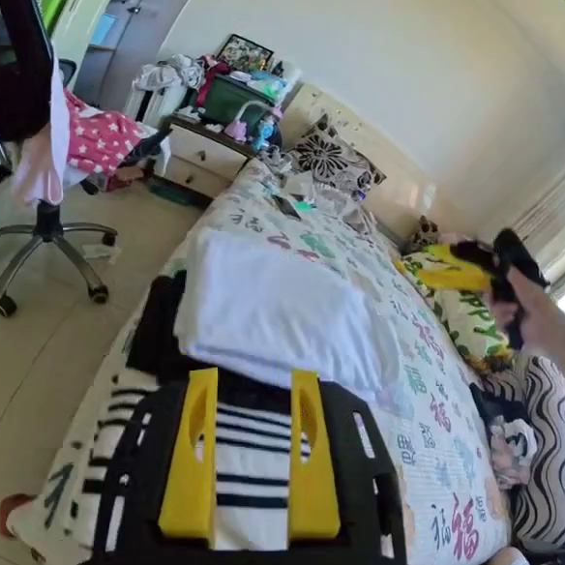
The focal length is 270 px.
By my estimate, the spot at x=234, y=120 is 156 cm from the camera.
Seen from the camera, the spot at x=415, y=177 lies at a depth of 206 cm.
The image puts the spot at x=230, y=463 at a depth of 20 cm.
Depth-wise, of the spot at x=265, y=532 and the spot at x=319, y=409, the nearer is the spot at x=319, y=409.
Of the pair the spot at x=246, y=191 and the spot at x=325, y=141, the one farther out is the spot at x=325, y=141.
